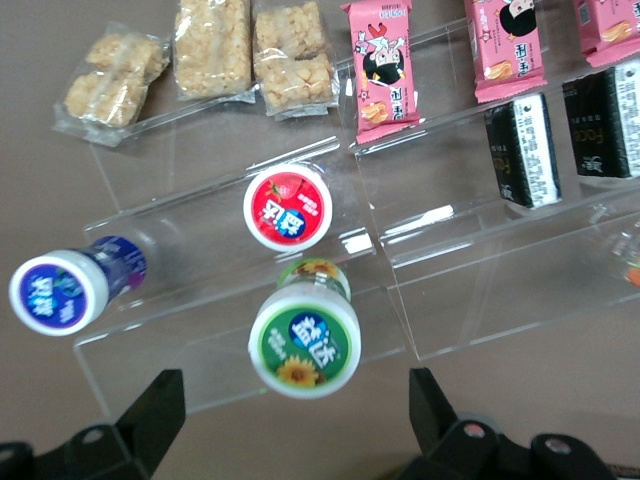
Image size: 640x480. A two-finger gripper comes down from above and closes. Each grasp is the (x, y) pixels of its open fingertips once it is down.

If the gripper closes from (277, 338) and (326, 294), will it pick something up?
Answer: No

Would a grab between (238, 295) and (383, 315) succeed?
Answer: Yes

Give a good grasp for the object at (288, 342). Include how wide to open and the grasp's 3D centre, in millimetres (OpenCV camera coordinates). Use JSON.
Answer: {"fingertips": [[240, 313], [376, 335]], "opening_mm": 77, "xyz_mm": [-9, 47, 216]}

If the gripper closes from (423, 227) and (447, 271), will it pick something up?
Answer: Yes

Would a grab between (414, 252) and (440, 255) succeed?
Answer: No

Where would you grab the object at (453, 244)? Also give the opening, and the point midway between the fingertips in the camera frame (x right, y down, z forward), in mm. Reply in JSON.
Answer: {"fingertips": [[437, 219], [447, 272]], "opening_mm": 59, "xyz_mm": [123, 6, 402]}

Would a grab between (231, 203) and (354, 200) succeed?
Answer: Yes

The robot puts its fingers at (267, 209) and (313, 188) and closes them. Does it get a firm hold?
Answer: No

